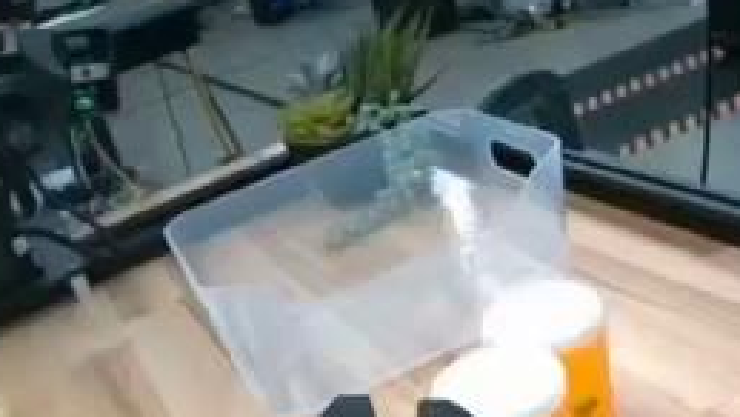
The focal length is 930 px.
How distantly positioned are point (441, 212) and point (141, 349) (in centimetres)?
21.3

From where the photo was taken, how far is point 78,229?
753 millimetres

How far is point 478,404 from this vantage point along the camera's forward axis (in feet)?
0.994

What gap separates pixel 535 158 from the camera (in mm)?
514

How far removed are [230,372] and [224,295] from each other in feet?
0.315

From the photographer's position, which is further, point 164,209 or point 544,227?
point 164,209

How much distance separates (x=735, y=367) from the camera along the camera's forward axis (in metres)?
0.392

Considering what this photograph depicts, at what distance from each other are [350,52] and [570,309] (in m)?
0.399

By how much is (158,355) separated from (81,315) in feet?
0.426

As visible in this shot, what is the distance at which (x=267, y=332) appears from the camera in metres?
0.434

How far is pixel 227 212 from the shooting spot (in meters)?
0.608

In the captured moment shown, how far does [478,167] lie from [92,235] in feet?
1.118

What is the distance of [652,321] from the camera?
1.452 feet

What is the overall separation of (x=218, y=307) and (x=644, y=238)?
0.794 feet

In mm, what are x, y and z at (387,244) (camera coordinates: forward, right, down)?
(612, 10, 24)

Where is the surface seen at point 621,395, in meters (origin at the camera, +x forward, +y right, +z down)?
(0.394, 0.106, 0.079)

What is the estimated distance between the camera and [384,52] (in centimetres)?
68.5

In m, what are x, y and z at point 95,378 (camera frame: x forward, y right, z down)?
(0.555, -0.169, 0.104)

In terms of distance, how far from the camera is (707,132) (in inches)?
112.44
